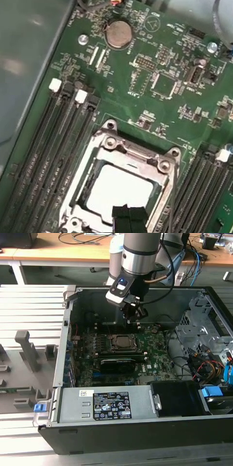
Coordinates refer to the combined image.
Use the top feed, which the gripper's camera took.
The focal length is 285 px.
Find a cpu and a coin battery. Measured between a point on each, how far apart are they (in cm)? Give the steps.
Cpu: at (116, 187), depth ~ 22.4 cm
Coin battery: at (117, 34), depth ~ 21.9 cm
Offset across the image ~ 11.9 cm
Depth offset = 22.4 - 21.9 = 0.5 cm
Total distance = sqrt(offset across the image**2 + depth offset**2) = sqrt(11.9**2 + 0.5**2) = 11.9 cm
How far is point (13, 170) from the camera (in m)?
0.23
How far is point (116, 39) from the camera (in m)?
0.22
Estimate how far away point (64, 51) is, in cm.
22.5
